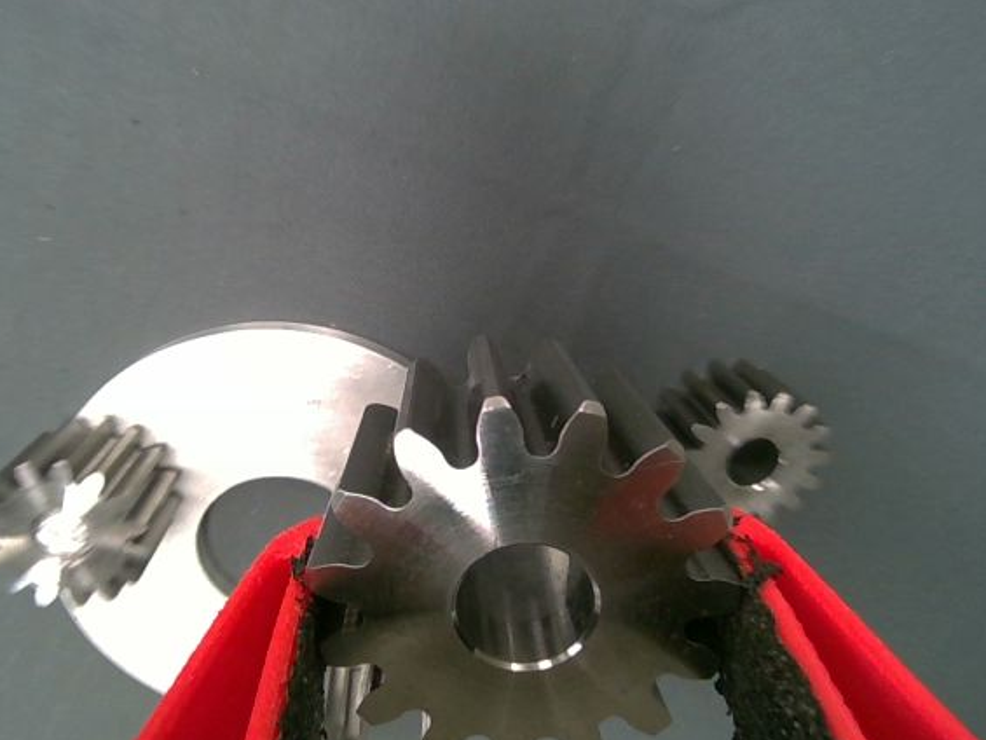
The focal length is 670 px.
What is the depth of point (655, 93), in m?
0.174
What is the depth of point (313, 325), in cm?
18.3
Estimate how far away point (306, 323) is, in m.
0.182
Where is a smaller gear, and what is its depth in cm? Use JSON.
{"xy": [754, 440], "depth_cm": 18.3}
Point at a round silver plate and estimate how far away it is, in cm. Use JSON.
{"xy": [255, 400], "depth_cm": 18.2}
